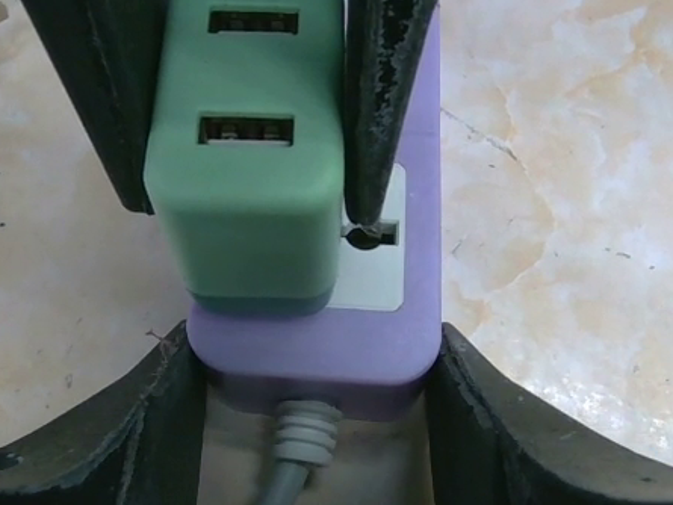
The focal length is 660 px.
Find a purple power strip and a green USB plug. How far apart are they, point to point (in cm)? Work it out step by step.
Purple power strip: at (348, 359), depth: about 11.9 cm
Green USB plug: at (242, 177), depth: about 7.9 cm
Difference across the image: about 3.2 cm
Depth difference = 11.9 - 7.9 = 4.0 cm
Total distance = sqrt(difference across the image^2 + depth difference^2) = sqrt(3.2^2 + 4.0^2) = 5.1 cm
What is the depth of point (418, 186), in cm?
13.3
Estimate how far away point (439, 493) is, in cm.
11.6
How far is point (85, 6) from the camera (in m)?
0.068
